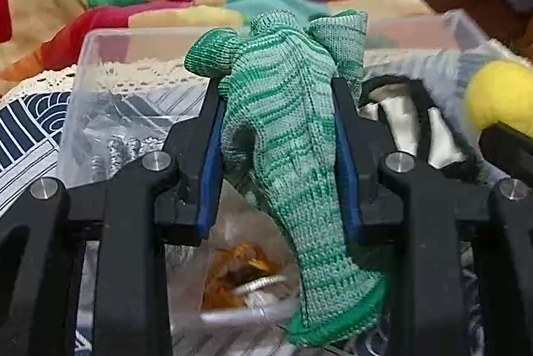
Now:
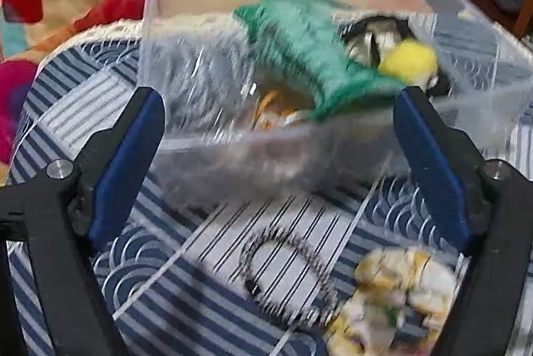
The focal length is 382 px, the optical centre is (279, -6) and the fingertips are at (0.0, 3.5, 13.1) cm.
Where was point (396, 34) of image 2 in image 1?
[407, 99]
